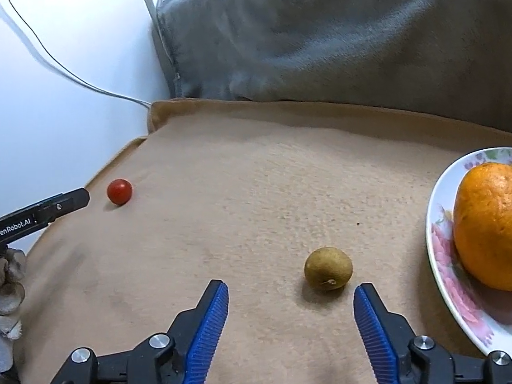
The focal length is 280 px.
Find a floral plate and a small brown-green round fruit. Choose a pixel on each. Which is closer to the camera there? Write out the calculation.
Floral plate: at (489, 329), depth ≈ 10.5 cm
Small brown-green round fruit: at (328, 268), depth ≈ 15.4 cm
Comparison: 10.5 < 15.4
Closer: floral plate
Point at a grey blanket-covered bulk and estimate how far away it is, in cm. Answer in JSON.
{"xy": [376, 30], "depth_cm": 19.7}
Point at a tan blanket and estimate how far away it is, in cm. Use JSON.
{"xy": [240, 184], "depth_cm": 26.0}
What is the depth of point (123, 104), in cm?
36.1
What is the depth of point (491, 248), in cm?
10.6
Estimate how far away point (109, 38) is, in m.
0.29
